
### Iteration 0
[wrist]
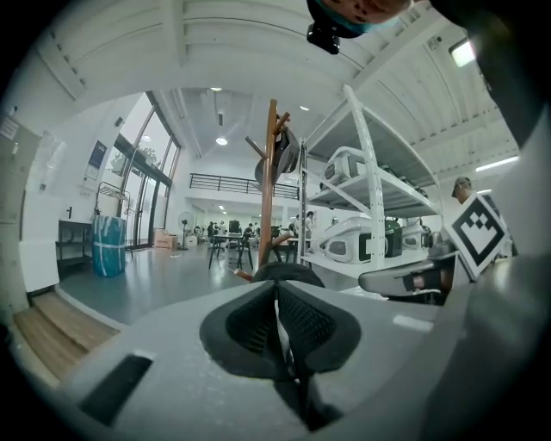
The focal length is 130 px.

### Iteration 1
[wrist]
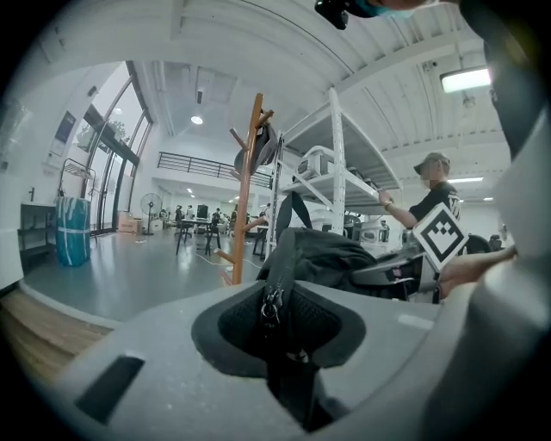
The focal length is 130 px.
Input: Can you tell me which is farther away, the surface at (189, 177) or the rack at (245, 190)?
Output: The surface at (189, 177)
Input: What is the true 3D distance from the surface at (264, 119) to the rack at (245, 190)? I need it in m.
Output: About 0.28 meters
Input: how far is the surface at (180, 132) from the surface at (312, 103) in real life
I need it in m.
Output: About 6.32 meters
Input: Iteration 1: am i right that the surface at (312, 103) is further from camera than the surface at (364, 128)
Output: No
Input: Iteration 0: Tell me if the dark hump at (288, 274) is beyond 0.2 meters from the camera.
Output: Yes
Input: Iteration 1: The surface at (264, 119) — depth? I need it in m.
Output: About 0.42 meters
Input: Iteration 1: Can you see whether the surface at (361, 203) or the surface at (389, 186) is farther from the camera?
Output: The surface at (389, 186)
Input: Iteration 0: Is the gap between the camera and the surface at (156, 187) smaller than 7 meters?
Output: Yes
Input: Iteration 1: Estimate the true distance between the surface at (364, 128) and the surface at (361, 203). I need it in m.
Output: About 1.77 meters
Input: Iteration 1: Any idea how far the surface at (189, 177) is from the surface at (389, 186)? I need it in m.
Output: About 6.51 meters
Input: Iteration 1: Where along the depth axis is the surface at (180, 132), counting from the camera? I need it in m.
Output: About 4.59 meters
